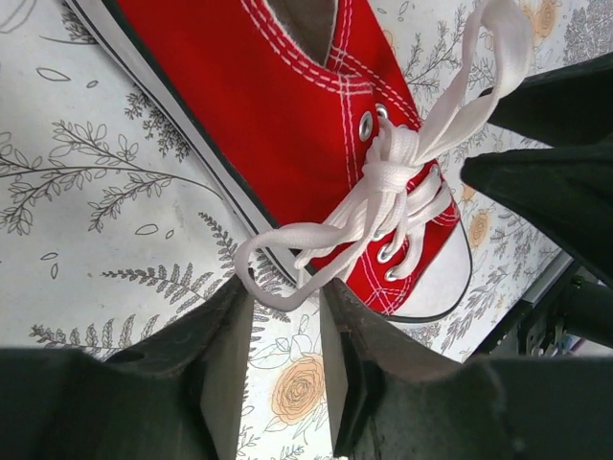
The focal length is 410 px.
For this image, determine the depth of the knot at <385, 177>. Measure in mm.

133 mm.

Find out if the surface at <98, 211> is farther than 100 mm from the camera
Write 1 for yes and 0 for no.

1

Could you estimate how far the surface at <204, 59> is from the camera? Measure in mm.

115 mm.

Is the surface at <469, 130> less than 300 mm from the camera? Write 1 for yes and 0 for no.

1

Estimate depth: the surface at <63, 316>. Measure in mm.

142 mm.

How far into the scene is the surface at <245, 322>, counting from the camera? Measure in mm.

120 mm.

